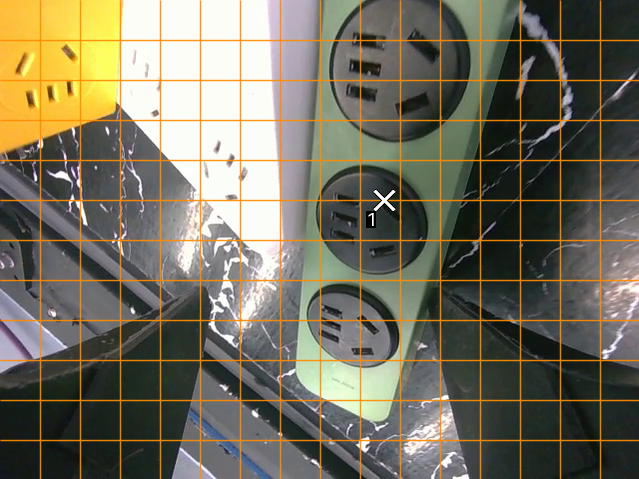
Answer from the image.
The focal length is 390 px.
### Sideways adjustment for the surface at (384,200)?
Right by 0.020 m

